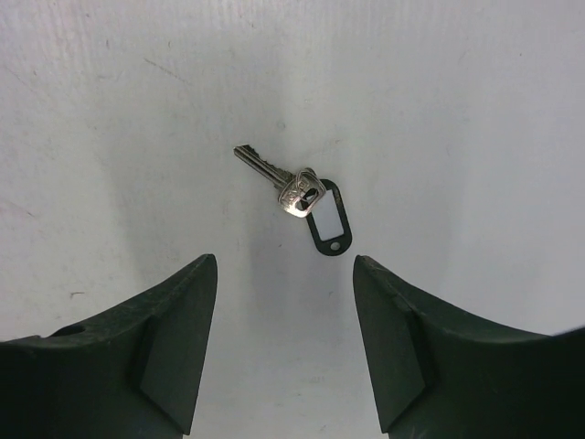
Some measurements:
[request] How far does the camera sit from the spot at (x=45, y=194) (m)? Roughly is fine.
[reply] 0.18 m
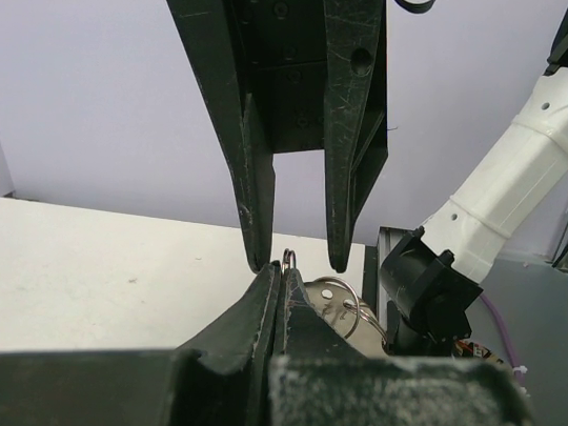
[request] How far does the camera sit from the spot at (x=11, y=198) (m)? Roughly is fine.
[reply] 0.86 m
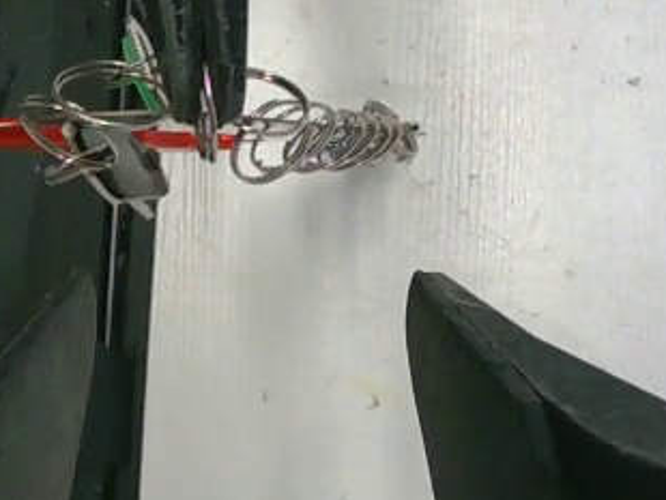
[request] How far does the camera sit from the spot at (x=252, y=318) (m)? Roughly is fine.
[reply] 0.40 m
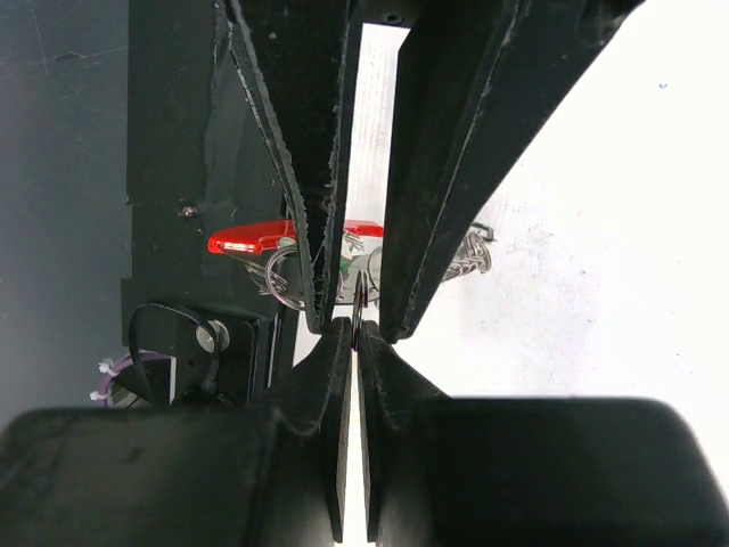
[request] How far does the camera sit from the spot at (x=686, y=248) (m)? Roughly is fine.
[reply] 0.31 m
